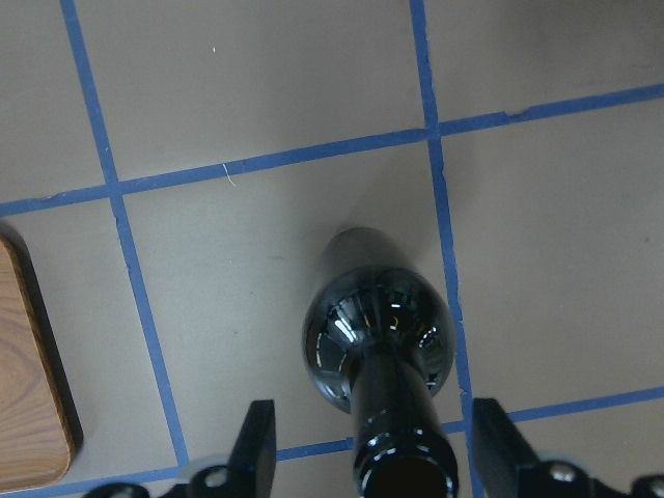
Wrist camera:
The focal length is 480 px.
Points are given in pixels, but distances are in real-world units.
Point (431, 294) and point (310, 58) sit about 21.2 cm from each other.
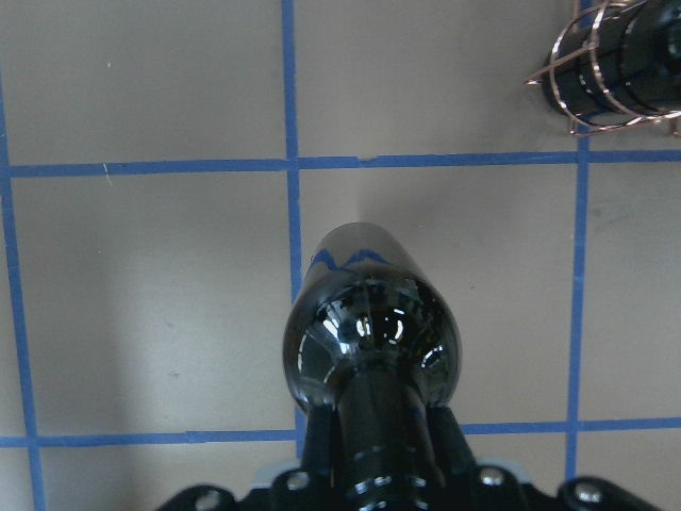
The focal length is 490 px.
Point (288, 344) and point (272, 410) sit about 27.5 cm from each other.
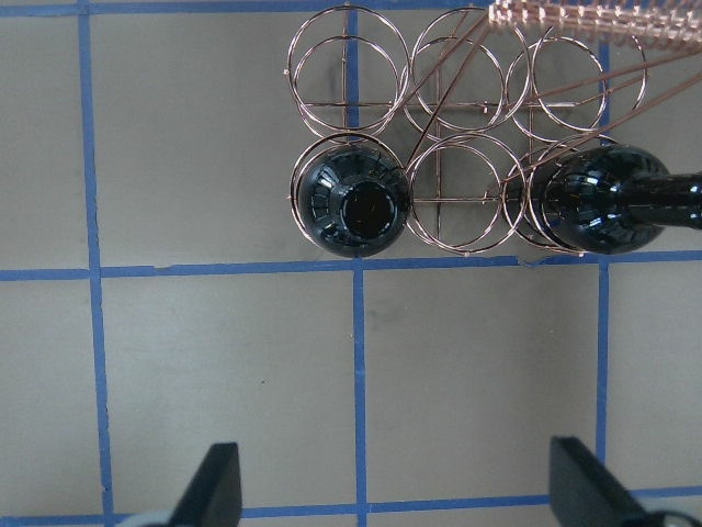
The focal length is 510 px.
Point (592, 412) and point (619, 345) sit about 7.1 cm from each other.
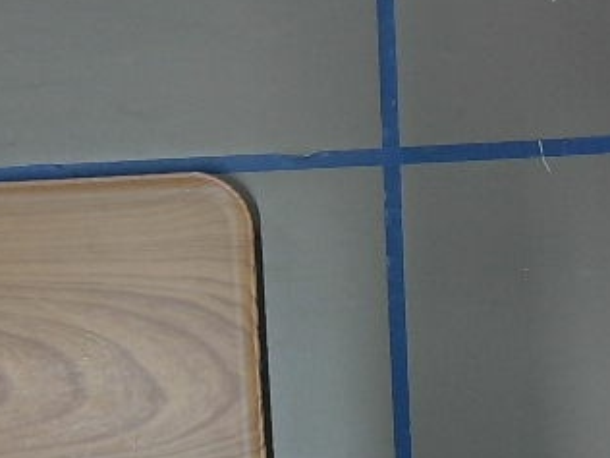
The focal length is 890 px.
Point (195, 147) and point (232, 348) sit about 11.9 cm from each other.
